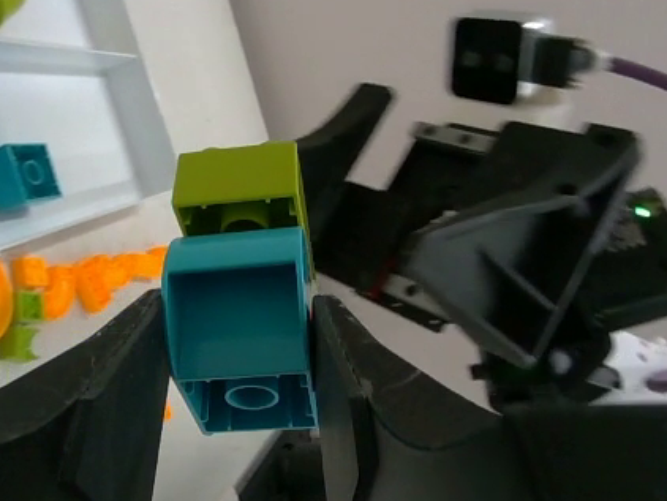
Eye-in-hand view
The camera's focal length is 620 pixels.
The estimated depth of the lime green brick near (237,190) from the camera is 15.1 cm.
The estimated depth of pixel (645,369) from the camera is 40.4 cm.
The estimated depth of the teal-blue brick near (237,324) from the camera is 14.2 cm.
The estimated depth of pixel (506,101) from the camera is 31.4 cm.
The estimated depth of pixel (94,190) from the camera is 40.0 cm.
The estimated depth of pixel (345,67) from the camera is 79.7 cm.
